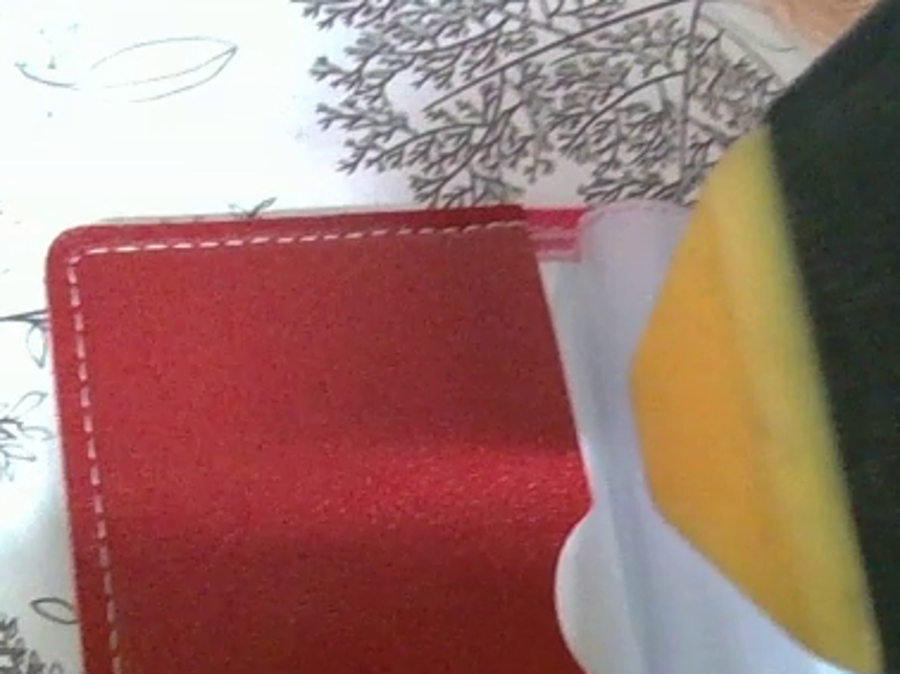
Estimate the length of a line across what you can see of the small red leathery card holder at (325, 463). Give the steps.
Real size ~ 5.4 cm
Edge pixels: (84, 648), (554, 590)
Size in the image = sqrt((554 - 84)**2 + (648 - 590)**2) = 474 px
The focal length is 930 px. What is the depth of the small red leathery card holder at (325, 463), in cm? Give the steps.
Distance from the camera = focal length * real size / size in the image = 930 * 5.4 / 474 = 10.6 cm
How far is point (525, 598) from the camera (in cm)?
11.1
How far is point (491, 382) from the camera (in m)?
0.116
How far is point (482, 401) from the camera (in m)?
0.115
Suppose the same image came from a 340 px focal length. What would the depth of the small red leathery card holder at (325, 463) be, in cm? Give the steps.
Distance from the camera = focal length * real size / size in the image = 340 * 5.4 / 474 = 3.9 cm
